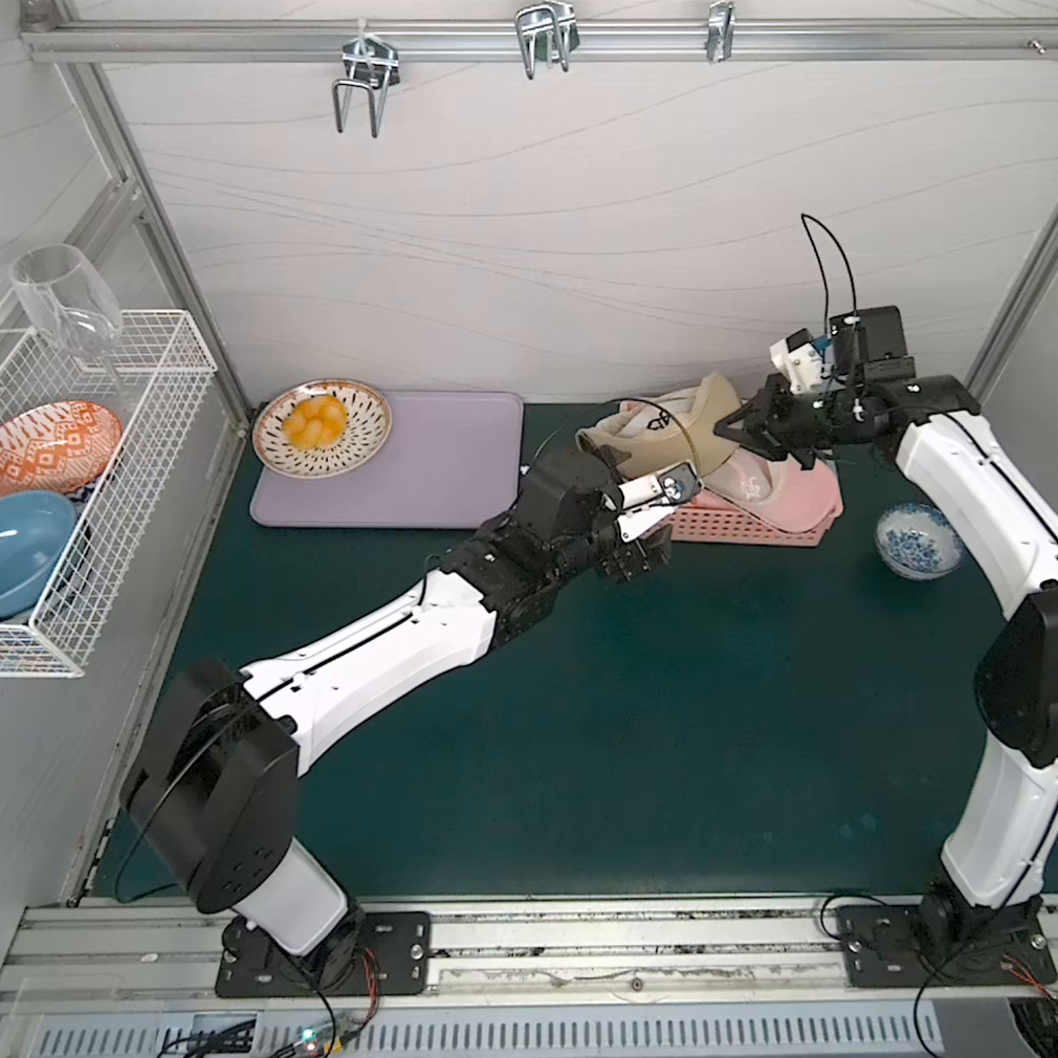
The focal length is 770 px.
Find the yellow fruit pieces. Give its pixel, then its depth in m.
(320, 421), 1.159 m
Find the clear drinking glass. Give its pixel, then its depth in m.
(85, 314), 0.699 m
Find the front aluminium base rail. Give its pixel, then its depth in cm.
(695, 955), 76.2 cm
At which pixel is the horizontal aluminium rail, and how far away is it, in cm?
(96, 32), 81.4 cm
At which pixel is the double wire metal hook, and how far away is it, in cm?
(370, 62), 79.4 cm
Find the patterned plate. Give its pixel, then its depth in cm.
(310, 432), 114.9 cm
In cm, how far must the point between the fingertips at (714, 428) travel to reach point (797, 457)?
10.6
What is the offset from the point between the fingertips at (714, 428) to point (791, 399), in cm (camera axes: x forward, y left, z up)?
-9.3, -6.1, 2.4
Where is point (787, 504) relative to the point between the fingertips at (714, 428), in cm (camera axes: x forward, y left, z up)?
13.0, -11.9, -9.1
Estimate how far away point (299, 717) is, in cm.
45.7
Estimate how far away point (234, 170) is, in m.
0.95
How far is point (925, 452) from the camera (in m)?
0.61
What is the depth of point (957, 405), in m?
0.64
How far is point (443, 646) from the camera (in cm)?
54.3
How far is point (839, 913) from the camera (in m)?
0.77
